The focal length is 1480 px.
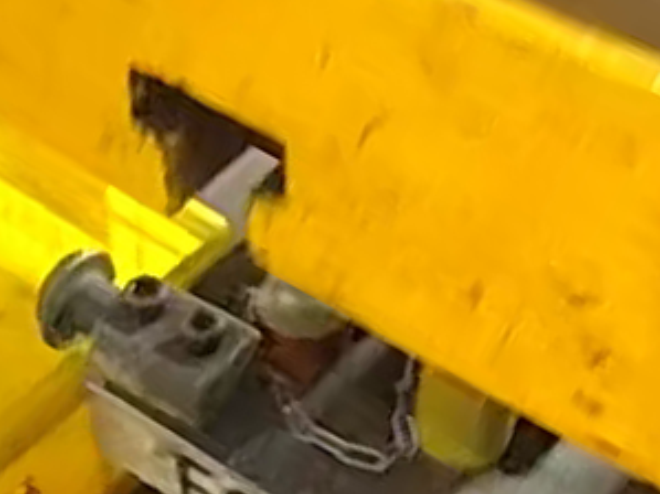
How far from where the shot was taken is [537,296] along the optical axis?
0.896ft

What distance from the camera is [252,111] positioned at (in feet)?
0.95

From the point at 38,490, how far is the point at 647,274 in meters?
0.48

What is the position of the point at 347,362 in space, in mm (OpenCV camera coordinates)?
(7, 50, 634)

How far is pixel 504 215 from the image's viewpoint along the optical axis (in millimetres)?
265

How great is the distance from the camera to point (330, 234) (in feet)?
0.98

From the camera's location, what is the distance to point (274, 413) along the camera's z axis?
2.027 feet

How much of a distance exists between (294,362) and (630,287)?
0.38 metres

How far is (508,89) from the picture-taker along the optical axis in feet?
0.80

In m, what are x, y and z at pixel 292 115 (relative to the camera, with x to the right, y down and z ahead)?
(-0.007, -0.024, 0.283)

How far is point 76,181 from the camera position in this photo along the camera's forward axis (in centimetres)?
72.4

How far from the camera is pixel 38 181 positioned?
72.8cm

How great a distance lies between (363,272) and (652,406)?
6.3 centimetres

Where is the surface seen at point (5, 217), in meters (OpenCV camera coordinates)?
(-0.184, -0.017, 0.835)

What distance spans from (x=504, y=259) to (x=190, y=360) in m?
0.33

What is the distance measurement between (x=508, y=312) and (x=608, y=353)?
20 mm

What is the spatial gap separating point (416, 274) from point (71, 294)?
35.3 cm

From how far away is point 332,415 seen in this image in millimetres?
621
